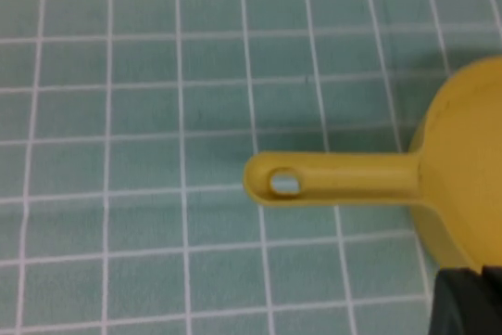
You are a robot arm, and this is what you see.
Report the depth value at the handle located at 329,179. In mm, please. 310 millimeters.
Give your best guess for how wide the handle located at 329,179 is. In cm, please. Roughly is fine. 3 centimeters.
